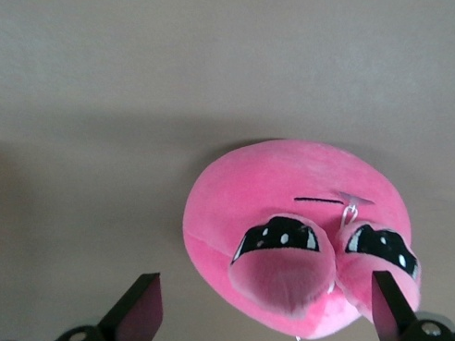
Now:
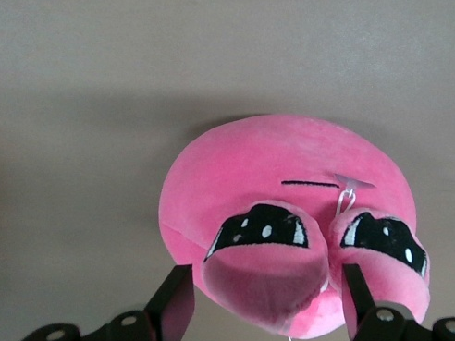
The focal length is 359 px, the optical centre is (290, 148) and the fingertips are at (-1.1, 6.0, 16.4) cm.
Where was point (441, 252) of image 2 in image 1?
[433, 260]
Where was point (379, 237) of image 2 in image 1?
[377, 245]
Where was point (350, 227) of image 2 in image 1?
[353, 237]
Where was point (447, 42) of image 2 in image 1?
[438, 77]
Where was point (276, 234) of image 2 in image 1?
[293, 240]
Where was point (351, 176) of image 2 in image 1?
[354, 194]
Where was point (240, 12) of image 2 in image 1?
[256, 49]
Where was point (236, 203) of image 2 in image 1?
[255, 216]
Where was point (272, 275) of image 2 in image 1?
[290, 273]
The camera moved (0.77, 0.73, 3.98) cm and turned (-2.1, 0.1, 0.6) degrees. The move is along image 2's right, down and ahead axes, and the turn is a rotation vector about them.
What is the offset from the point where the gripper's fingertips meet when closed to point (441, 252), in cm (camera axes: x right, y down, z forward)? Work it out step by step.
Match in image 1: (433, 260)
Lens distortion: small
With the camera's turn undone = (433, 260) rotated by (2.1, -0.1, -0.6) degrees = (432, 244)
Disparity in x = 432 - 441 = -9 px, too small to triangulate
Depth by eye ~ 35.5 cm
Right of the camera ~ 15.1 cm
Down from the camera ~ 10.4 cm
From the fingertips = (right, down, depth) - fingertips = (15.1, 10.4, 35.5) - (-1.1, 6.0, 16.4) = (16.2, 4.4, 19.1) cm
Between the fingers? no
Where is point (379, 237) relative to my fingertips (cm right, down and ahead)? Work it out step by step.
Match in image 1: (377, 245)
Lens distortion: small
With the camera's turn undone = (377, 245) rotated by (2.1, -0.1, -0.6) degrees = (376, 230)
Disparity in y = 230 - 237 = -7 px, too small to triangulate
Depth by eye ~ 17.8 cm
Right of the camera = (x - centre x) * depth / focal length = (379 - 290) * 17.8 / 359 = 4.4 cm
Down from the camera = (y - centre y) * depth / focal length = (237 - 148) * 17.8 / 359 = 4.4 cm
From the fingertips = (right, down, depth) - fingertips = (4.4, 4.4, 17.8) - (-1.1, 6.0, 16.4) = (5.5, -1.6, 1.4) cm
Between the fingers? no
